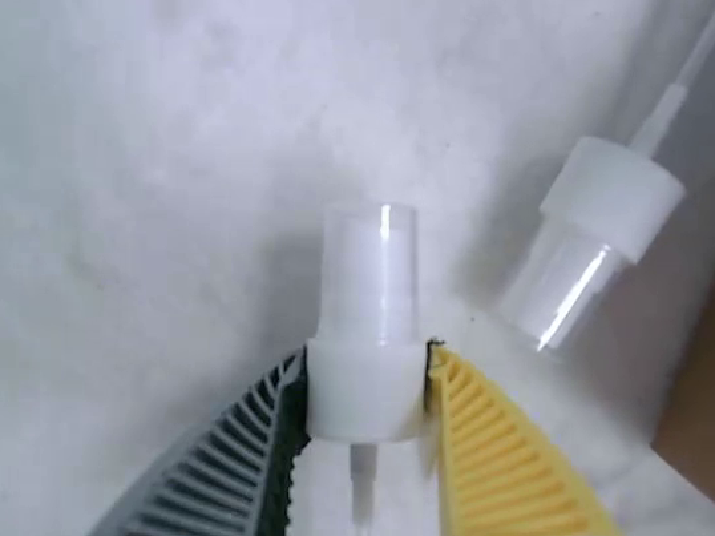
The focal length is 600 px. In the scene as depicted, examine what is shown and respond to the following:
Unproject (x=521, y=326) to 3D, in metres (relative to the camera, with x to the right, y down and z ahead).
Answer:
(0.033, 0.012, 0.119)

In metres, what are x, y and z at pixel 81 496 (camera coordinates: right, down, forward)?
(-0.064, 0.053, 0.141)

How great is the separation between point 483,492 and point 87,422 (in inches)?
3.77

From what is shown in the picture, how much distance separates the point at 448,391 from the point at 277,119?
0.07 m

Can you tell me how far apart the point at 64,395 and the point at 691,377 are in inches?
5.44

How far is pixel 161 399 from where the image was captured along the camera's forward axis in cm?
13.9

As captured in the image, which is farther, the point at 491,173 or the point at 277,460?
the point at 491,173

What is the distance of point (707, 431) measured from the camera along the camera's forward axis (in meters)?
0.11

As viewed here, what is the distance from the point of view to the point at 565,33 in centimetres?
13.3

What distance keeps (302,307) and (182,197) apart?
0.04 meters

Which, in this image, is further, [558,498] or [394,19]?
[394,19]

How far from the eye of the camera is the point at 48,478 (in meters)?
0.14

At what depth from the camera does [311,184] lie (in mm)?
136

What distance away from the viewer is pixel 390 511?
138 mm

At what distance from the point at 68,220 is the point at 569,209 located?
0.11 meters

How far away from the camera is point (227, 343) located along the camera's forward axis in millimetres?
138

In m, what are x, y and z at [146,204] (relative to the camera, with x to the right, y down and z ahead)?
(-0.047, -0.014, 0.138)

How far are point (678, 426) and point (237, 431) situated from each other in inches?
3.51

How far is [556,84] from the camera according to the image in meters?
0.13

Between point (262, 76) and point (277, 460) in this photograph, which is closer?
point (277, 460)

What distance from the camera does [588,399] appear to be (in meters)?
0.14
